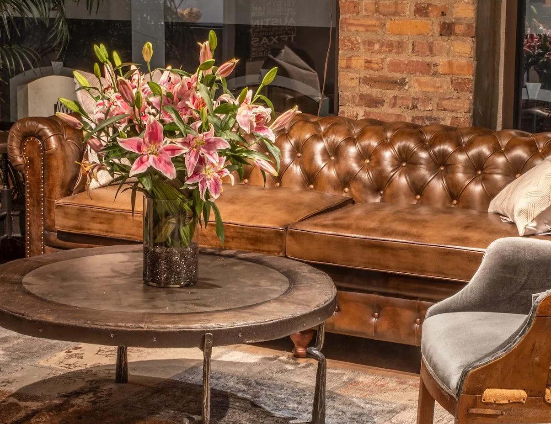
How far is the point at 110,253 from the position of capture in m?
4.08

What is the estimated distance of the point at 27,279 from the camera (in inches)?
144

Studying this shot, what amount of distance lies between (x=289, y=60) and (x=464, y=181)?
1287mm

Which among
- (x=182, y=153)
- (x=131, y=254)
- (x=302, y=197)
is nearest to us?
(x=182, y=153)

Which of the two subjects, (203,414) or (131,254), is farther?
(131,254)

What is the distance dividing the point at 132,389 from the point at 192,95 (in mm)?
1326

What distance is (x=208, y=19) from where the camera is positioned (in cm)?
602

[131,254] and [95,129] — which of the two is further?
[131,254]

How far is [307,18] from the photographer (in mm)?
5758

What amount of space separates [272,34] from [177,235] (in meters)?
2.47

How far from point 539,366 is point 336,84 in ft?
9.31

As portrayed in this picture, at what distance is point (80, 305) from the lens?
336cm

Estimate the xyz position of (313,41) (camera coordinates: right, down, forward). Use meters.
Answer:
(0.19, -0.83, 5.75)

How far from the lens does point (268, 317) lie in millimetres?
3337

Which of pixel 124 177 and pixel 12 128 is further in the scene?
pixel 12 128

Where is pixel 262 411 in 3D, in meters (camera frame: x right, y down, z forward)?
(-0.05, 0.69, 4.08)

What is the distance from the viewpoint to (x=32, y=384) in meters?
4.30

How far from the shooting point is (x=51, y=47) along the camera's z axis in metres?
6.43

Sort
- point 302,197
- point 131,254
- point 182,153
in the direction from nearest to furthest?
point 182,153, point 131,254, point 302,197

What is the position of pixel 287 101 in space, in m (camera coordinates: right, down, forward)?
(0.06, -0.55, 5.91)

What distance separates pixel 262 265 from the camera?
12.9ft

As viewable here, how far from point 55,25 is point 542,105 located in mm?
2584

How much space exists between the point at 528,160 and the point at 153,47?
7.27 feet
